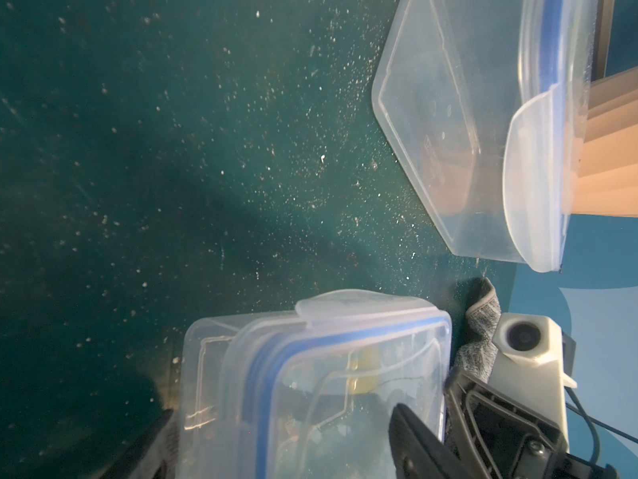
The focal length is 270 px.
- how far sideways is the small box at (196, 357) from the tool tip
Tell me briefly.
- For the small box at (196, 357): 1.3 inches to the left.
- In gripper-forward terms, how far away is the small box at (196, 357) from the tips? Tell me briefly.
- The small box at (196, 357): 0.6 inches.
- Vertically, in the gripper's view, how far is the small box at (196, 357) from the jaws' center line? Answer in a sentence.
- You need 0.4 inches up.
